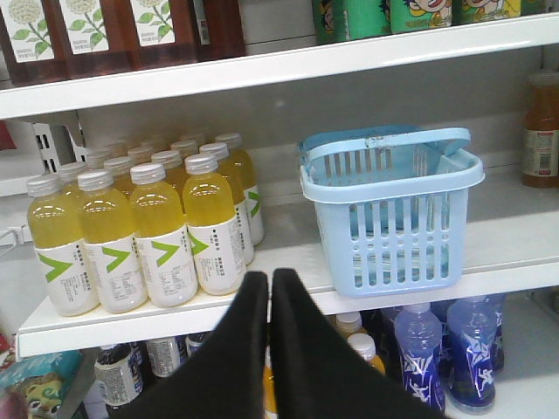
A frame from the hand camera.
object width the basket @ (389, 194)	16.5 cm
real distance the basket @ (389, 194) to the handle @ (433, 140)	7.3 cm
